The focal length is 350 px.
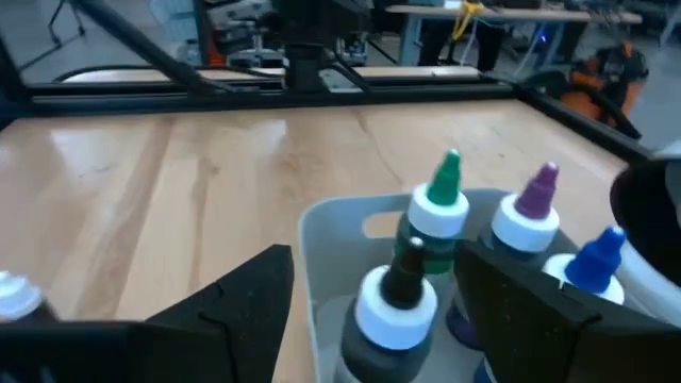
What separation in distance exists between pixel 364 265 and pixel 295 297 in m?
0.057

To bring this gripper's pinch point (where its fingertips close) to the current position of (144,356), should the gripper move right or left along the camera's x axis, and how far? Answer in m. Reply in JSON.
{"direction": "left", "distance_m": 0.033}

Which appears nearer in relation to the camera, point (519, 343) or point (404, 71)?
point (519, 343)

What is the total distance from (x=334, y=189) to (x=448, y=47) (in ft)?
7.155

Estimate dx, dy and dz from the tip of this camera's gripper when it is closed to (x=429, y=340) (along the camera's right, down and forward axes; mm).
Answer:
(23, 38, 22)

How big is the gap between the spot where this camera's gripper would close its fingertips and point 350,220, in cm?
8.4

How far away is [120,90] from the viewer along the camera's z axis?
0.459 m

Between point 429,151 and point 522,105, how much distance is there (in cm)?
24.8

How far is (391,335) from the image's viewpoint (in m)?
0.116

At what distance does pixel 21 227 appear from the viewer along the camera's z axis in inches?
10.70

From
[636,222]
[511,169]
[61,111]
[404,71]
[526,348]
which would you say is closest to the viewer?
[526,348]

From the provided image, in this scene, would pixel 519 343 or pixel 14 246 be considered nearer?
pixel 519 343

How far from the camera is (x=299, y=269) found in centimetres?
25.6

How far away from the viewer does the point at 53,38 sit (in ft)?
9.193

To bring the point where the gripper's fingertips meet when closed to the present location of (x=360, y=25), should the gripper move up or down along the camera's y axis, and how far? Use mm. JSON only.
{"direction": "up", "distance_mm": 132}

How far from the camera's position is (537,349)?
0.069m

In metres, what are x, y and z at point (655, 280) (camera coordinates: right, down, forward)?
(0.229, 0.064, 0.251)

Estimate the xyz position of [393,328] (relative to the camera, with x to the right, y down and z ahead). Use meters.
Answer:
(0.017, 0.045, 0.114)

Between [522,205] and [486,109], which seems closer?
[522,205]

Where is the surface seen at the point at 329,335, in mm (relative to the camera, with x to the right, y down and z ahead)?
(-8, 87, 211)

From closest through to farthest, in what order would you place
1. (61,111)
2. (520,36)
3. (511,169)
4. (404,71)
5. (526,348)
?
1. (526,348)
2. (511,169)
3. (61,111)
4. (404,71)
5. (520,36)

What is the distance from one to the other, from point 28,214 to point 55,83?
0.267 meters

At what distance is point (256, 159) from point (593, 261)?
0.316 metres

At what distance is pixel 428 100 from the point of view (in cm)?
53.8

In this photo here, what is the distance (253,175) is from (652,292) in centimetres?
34.2

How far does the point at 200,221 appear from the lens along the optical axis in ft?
0.948

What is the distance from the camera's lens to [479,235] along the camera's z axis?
0.596 feet
